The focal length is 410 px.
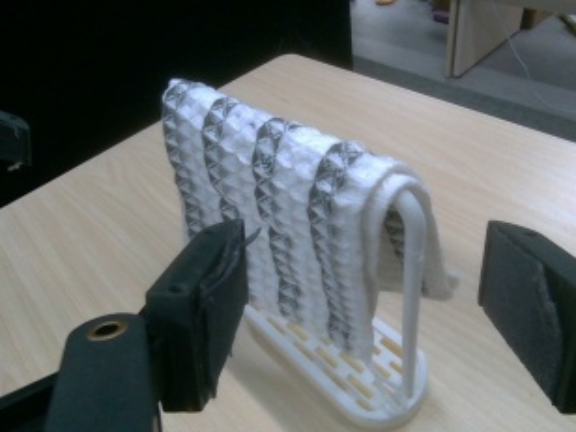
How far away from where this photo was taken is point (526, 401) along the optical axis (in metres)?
0.251

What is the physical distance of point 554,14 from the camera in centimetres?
186.5

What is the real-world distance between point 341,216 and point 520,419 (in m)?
0.208

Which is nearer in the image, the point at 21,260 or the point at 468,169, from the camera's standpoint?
the point at 468,169

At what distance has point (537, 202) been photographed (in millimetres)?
360

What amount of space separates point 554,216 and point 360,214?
11.64 inches

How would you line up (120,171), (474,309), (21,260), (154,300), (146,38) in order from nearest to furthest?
(154,300) < (474,309) < (21,260) < (120,171) < (146,38)

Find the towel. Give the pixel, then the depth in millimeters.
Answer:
(275, 202), 179 millimeters

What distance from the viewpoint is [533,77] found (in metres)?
1.564

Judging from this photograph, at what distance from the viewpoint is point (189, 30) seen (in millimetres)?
1165

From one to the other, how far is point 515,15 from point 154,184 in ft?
6.252

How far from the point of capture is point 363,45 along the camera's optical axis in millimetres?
2021

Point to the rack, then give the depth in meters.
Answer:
(343, 369), 0.280 meters

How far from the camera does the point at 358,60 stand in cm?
192.9

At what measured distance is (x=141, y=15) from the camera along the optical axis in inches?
41.06

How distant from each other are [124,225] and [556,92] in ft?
5.433

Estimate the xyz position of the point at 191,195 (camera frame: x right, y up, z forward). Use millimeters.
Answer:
(-55, 12, 241)

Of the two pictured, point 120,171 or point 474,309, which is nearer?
point 474,309

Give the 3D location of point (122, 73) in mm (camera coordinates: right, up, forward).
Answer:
(-411, 356, 1060)
